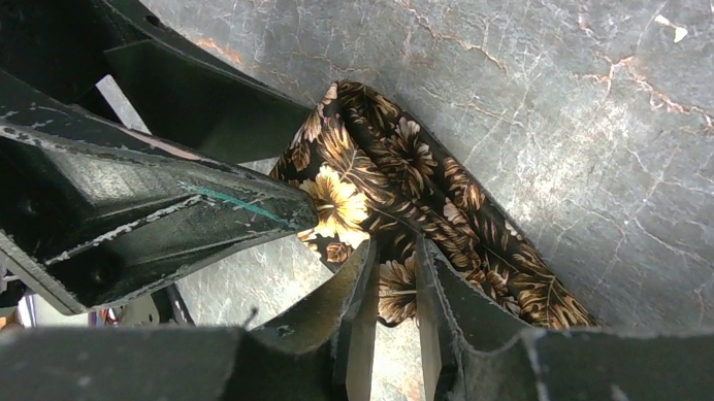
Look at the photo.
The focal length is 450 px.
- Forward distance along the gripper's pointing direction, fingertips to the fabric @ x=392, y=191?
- 1.0 centimetres.
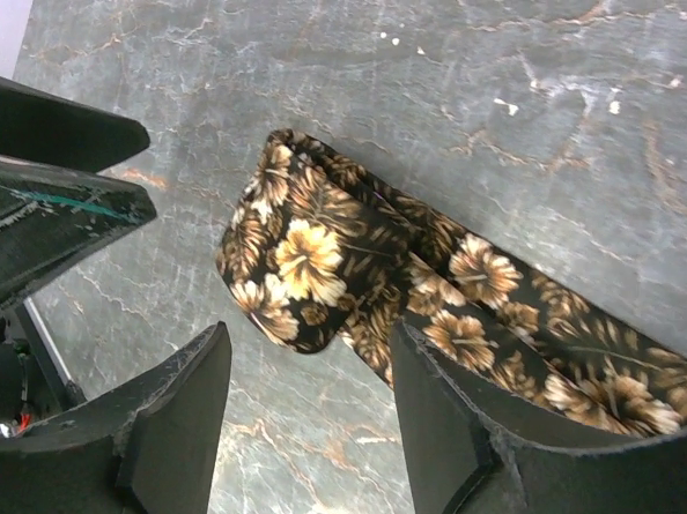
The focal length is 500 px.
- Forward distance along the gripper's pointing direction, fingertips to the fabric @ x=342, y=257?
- 2.4 centimetres.
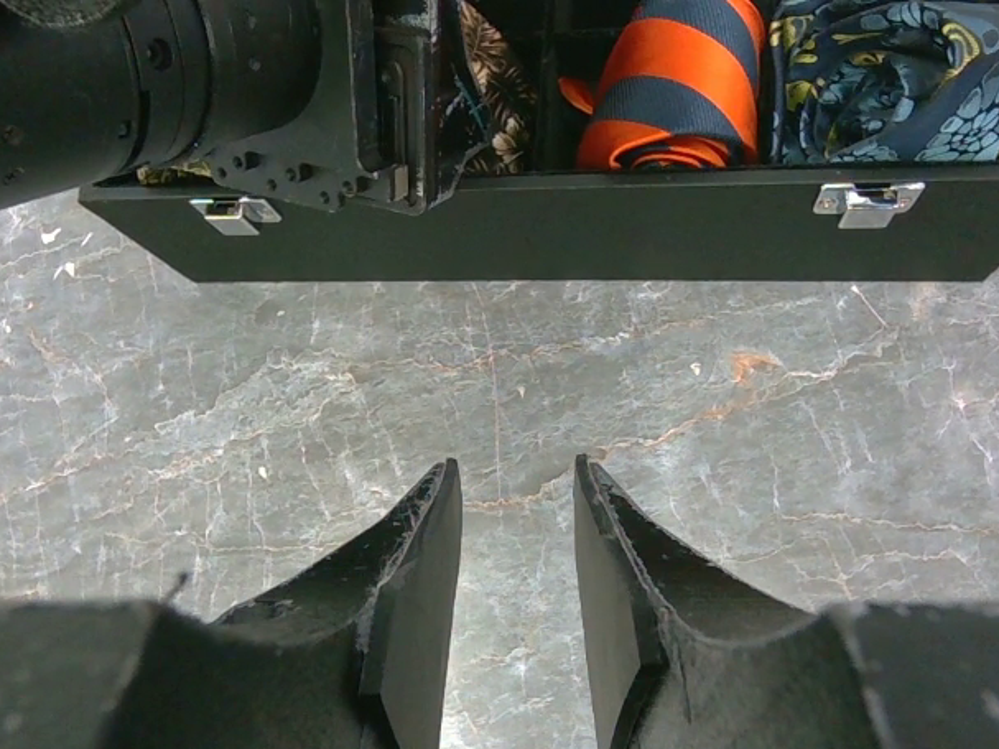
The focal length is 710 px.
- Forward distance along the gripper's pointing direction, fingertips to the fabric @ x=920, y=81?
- 12.8 centimetres.
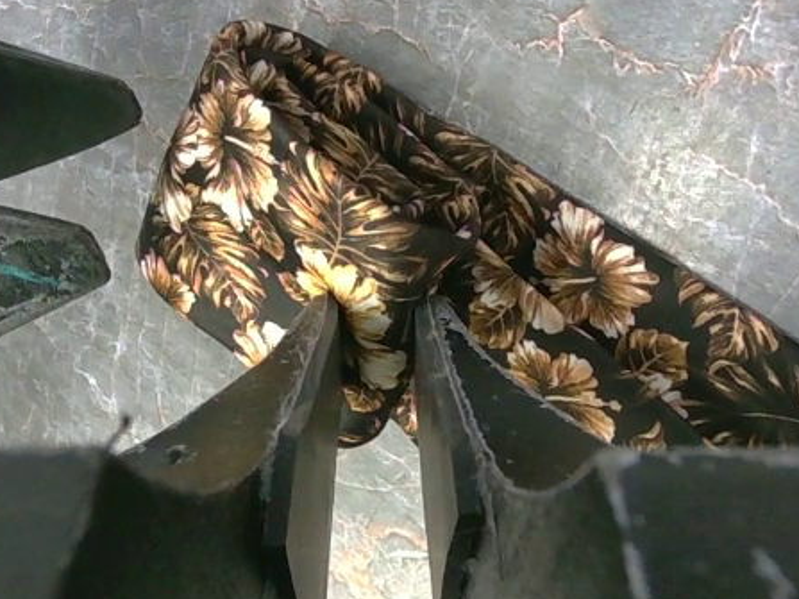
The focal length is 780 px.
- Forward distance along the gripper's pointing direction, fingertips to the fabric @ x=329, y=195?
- 0.7 centimetres.
